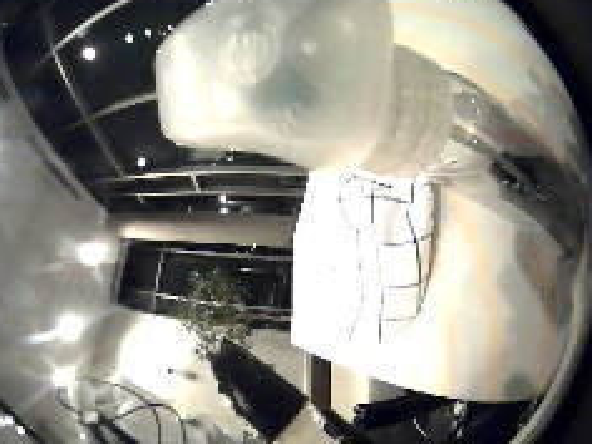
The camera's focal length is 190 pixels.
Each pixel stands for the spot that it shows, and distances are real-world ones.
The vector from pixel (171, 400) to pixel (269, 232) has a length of 301 cm.
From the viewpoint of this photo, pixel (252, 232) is 264 cm away.
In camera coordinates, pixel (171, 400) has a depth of 169 cm.
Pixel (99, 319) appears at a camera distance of 193 cm.
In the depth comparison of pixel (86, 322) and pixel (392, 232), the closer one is pixel (392, 232).
